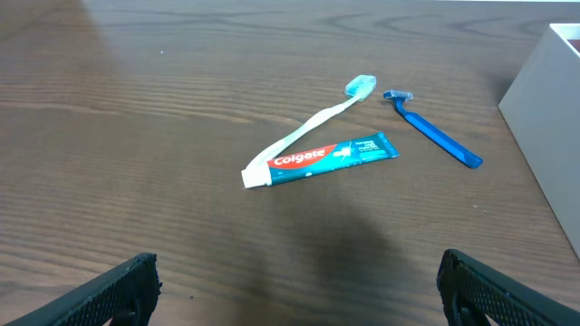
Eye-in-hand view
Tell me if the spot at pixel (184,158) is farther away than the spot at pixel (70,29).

Nope.

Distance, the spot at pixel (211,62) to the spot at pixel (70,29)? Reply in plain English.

Around 0.293m, point to point.

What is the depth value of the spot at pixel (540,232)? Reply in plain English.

Approximately 0.228m.

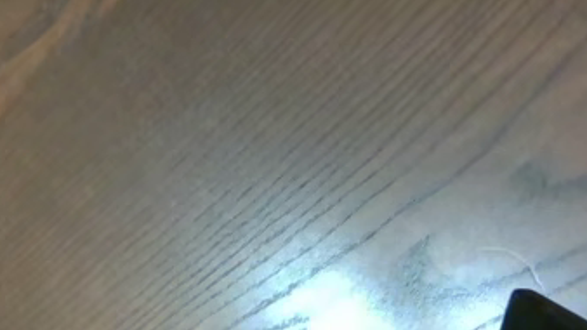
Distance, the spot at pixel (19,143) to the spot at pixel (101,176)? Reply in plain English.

Around 0.044m, point to point.

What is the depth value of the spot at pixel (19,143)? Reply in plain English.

Approximately 0.267m.

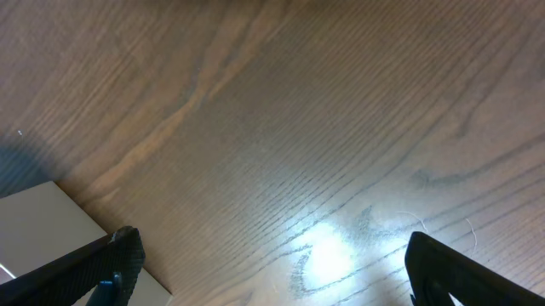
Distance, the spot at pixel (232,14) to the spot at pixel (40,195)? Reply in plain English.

Around 0.266m, point to point.

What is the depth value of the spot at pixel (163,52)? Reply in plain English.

Approximately 0.259m.

